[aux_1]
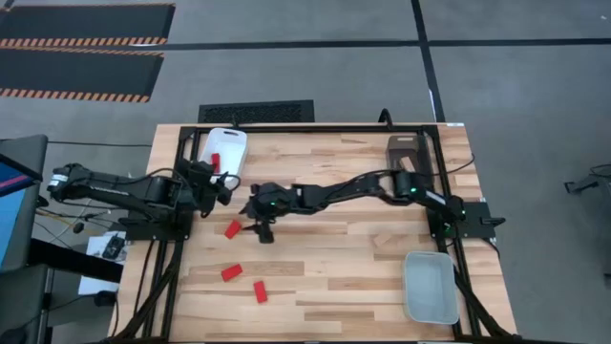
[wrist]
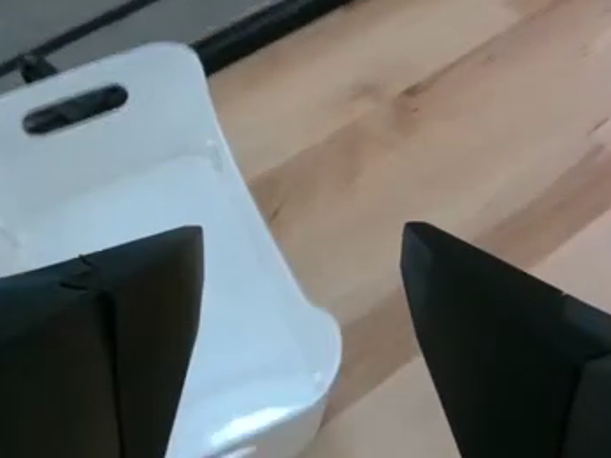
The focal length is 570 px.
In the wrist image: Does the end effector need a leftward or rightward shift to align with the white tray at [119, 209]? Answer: I'm going with left.
